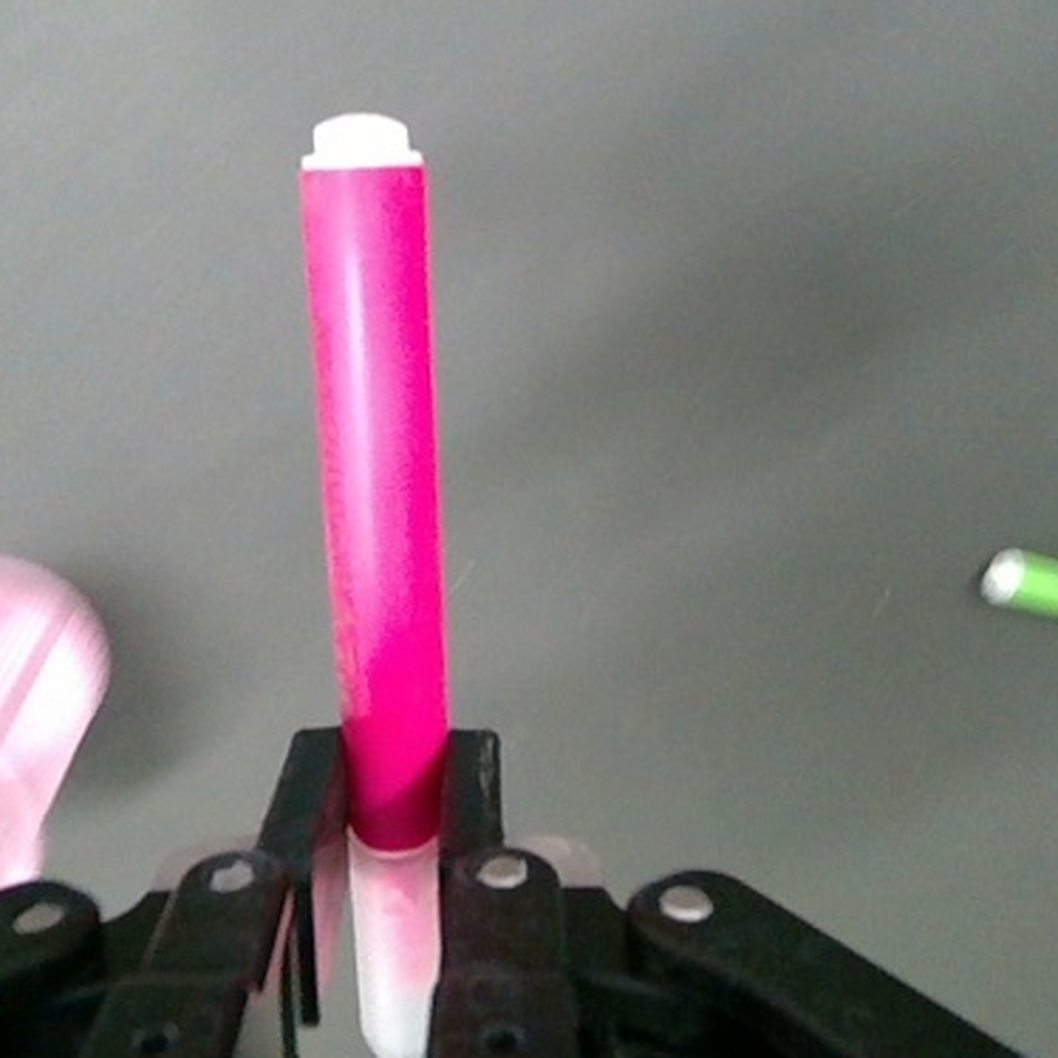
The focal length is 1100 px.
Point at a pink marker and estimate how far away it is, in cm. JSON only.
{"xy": [360, 176], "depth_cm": 13.0}
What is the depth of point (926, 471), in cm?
40.2
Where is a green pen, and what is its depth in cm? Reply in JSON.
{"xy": [1033, 584], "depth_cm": 40.6}
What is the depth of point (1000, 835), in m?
0.46
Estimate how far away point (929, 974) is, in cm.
47.9
